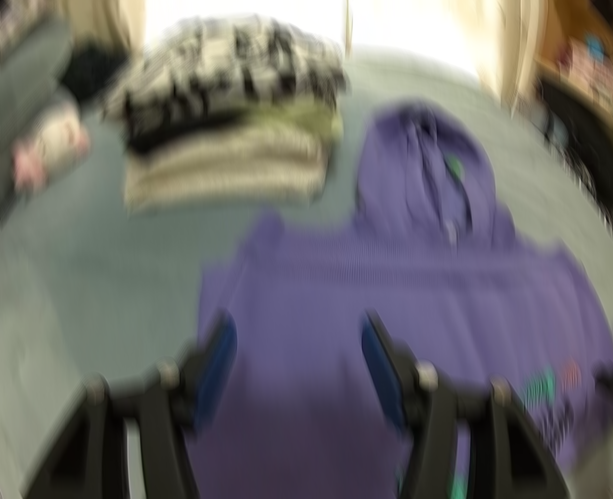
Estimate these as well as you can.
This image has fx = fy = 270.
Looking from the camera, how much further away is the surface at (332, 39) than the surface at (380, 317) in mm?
683 millimeters
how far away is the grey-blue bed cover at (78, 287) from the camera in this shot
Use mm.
225 millimeters
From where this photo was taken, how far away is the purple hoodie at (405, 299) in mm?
216 millimeters
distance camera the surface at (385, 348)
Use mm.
93 millimeters
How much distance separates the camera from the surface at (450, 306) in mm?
209 millimeters
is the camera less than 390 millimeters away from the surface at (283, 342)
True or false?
True
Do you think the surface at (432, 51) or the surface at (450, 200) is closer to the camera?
The surface at (450, 200)
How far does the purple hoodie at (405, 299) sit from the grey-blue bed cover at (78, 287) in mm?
348 millimeters
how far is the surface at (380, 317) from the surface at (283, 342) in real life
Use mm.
80 millimeters
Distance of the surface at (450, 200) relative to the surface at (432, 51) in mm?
1038 millimeters
